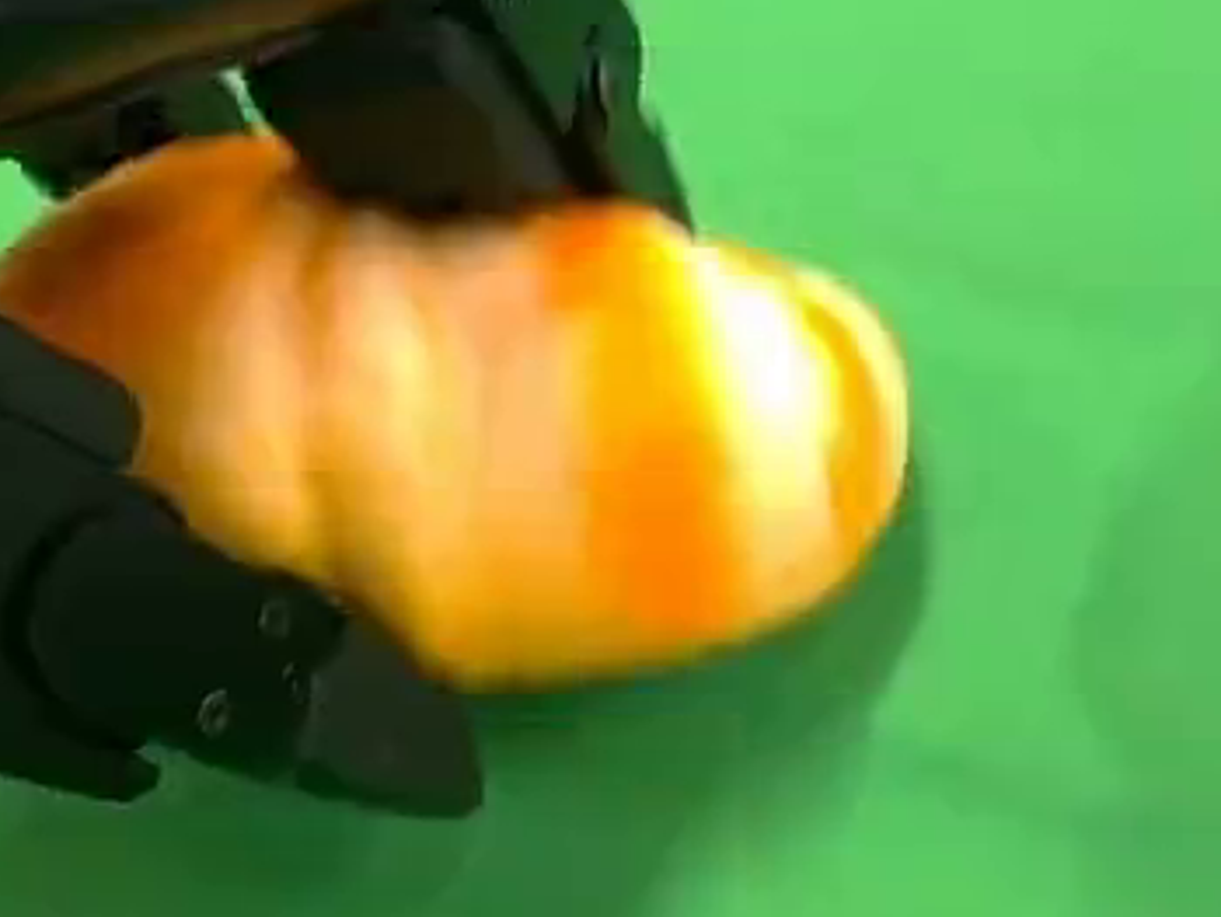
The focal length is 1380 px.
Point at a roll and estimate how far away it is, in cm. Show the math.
Location: (465, 413)
Edges: (396, 636), (473, 221)
Size in pixels = sqrt((473 - 396)^2 + (636 - 221)^2) = 422 px
Physical size ≈ 3.8 cm
Depth = focal length * physical size / size in pixels = 1380 * 3.8 / 422 = 12.4 cm
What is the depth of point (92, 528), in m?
0.096
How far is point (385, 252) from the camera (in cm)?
12.5
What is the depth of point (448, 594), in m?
0.121
